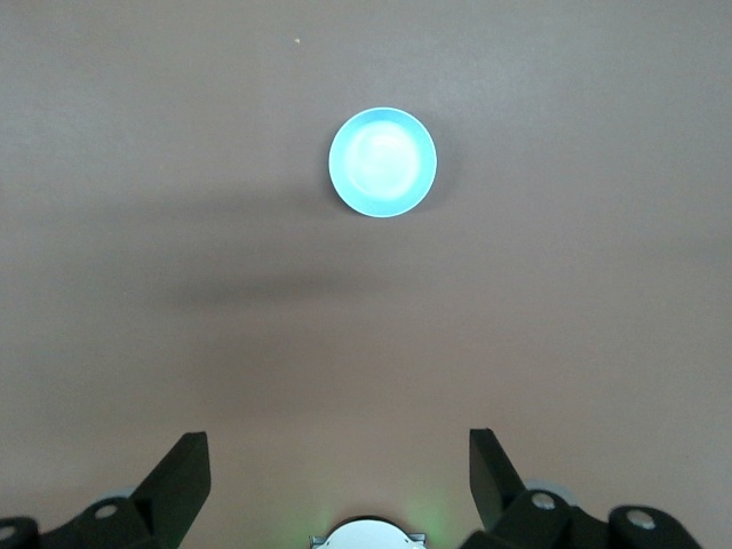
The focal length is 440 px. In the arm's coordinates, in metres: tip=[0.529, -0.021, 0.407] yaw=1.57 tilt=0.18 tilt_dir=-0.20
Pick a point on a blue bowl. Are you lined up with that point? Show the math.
Blue bowl: pixel (383, 160)
Where the gripper would land: (368, 228)
Error right in the image ≈ 0.020 m
Error up in the image ≈ 0.083 m
Image right, in the arm's axes = (cos(yaw), sin(yaw)) = (cos(1.57), sin(1.57)) = (0.001, 1.000)
Image up, in the arm's axes = (-sin(yaw), cos(yaw)) = (-1.000, 0.001)
Move = error right × image right + error up × image up = 0.020 × (0.001, 1.000) + 0.083 × (-1.000, 0.001) = (-0.083, 0.020) m
Goal = tip + move = (0.529, -0.021) + (-0.083, 0.020) = (0.446, -0.001) m
Length of the move = √((-0.083)² + 0.020²) = 0.085 m
Lined up (within 0.02 m)? 0.085 ≥ 0.02, so no
